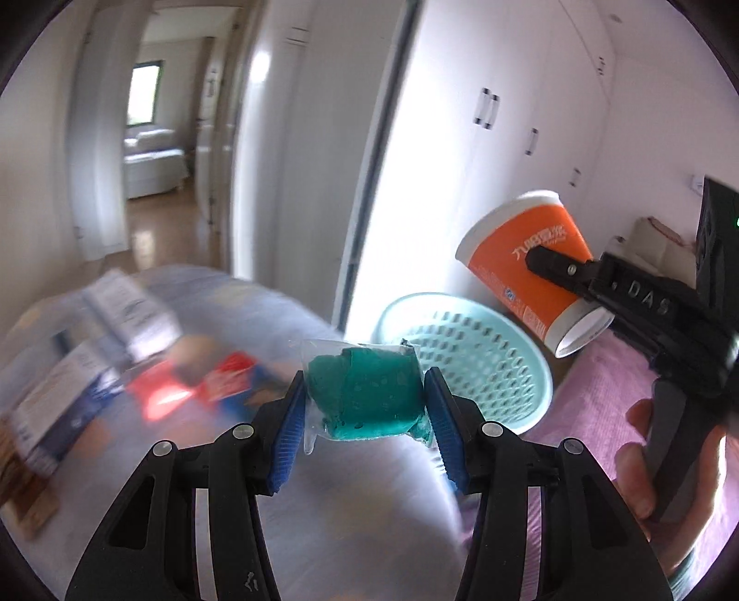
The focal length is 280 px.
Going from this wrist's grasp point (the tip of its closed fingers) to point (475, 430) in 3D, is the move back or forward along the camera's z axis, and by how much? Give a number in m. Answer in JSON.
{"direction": "back", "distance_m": 0.054}

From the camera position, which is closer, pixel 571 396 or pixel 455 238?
pixel 571 396

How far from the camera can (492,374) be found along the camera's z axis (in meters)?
0.465

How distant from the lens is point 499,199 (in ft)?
3.190

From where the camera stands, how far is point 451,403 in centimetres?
9.0

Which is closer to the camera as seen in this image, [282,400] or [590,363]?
[282,400]

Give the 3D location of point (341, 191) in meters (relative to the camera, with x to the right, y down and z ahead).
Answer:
(-0.073, -0.299, 0.700)

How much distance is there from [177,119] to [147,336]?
5.129m

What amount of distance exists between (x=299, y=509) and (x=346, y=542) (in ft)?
0.131

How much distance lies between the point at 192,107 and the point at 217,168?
3007 millimetres

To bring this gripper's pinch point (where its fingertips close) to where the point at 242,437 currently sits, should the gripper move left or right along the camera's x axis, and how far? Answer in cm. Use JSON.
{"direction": "left", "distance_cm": 3.6}

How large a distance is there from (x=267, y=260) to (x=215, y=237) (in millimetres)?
1173

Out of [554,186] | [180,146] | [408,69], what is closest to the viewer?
[408,69]

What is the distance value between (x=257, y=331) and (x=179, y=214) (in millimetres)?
2862

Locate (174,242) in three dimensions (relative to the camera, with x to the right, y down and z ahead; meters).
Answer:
(-1.568, -0.511, 1.856)

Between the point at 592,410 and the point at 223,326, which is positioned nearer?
the point at 223,326

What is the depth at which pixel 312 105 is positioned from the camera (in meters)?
0.740

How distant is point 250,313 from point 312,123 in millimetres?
749

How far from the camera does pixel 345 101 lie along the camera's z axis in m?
0.606

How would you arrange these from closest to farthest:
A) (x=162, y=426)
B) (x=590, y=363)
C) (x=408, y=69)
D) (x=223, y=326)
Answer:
(x=162, y=426), (x=223, y=326), (x=408, y=69), (x=590, y=363)

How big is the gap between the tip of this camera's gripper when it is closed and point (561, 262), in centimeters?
12.5

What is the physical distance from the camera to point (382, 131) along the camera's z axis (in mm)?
550

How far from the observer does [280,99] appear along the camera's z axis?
81.4 centimetres

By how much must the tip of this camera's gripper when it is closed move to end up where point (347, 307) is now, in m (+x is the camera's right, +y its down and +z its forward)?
(-0.063, -0.029, 0.690)

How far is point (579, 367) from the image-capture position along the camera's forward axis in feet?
2.507

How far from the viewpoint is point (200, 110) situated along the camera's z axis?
198.2 centimetres

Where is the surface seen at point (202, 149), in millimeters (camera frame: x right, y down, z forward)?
(-1637, -1528, 2110)
